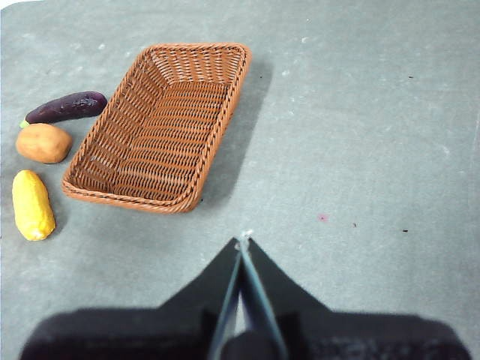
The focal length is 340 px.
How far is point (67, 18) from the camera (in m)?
0.78
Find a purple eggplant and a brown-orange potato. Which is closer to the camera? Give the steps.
Purple eggplant: at (66, 107), depth: about 56.7 cm
Brown-orange potato: at (44, 143), depth: about 50.6 cm
Depths: 50.6 < 56.7
Closer to the camera: brown-orange potato
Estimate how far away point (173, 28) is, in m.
0.68
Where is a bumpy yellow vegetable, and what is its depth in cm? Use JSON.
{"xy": [32, 205], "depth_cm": 45.7}
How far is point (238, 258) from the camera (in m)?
0.11
